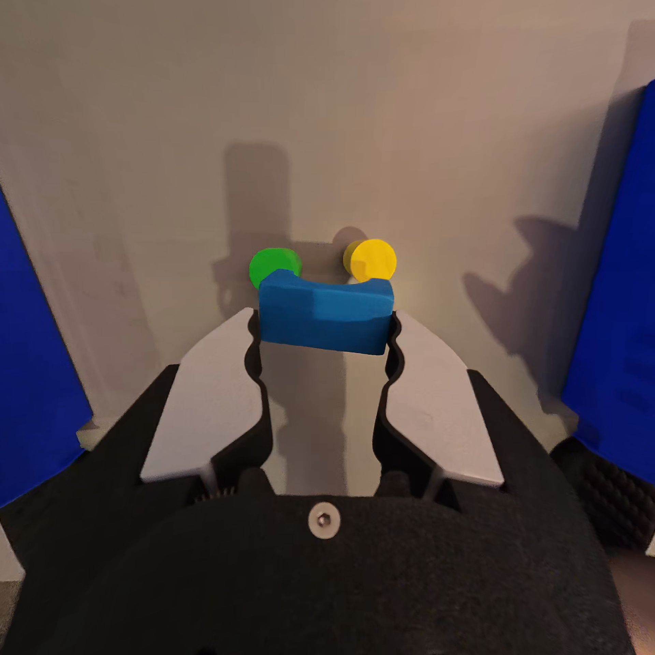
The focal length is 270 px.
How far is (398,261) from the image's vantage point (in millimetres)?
239

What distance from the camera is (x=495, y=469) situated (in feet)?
0.204

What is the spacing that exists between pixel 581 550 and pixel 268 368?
239mm

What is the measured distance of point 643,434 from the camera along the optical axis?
0.631 ft

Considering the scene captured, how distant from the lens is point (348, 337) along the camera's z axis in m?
0.127

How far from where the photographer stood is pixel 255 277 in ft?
0.595

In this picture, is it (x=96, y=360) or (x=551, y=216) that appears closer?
(x=551, y=216)

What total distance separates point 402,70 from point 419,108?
28 millimetres

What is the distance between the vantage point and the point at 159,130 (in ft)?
0.684

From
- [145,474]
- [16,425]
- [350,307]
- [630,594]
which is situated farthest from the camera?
[630,594]

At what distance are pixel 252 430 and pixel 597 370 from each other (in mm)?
299

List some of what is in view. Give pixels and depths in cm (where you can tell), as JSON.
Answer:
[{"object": "arch block", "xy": [324, 315], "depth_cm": 12.4}, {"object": "yellow pillar", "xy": [372, 258], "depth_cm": 17.9}, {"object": "grey mat", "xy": [354, 106], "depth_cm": 20.6}, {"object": "green pillar", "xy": [271, 264]}]

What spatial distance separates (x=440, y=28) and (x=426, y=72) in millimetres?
26

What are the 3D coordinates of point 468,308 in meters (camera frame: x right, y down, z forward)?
(0.129, -0.017, 0.251)

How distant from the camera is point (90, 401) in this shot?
27.3 cm

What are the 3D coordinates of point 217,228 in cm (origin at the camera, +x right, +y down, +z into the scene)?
(-9.2, -8.3, 22.9)

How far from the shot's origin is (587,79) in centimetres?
20.3

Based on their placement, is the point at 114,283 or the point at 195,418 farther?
the point at 114,283
